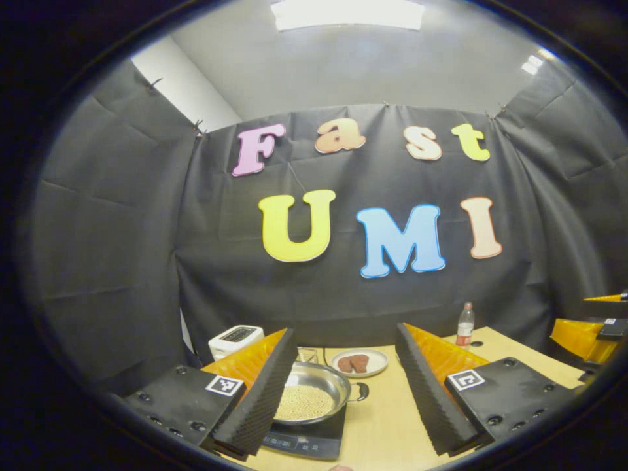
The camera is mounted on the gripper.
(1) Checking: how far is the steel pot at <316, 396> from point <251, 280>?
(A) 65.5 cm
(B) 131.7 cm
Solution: A
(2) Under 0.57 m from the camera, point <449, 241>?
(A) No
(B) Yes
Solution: A
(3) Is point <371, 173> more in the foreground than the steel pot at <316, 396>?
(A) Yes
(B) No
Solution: B
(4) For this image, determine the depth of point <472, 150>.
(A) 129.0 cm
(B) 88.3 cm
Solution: B
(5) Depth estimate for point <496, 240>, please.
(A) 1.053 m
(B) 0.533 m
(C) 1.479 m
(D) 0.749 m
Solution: D
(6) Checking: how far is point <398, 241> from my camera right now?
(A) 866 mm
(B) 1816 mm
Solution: A
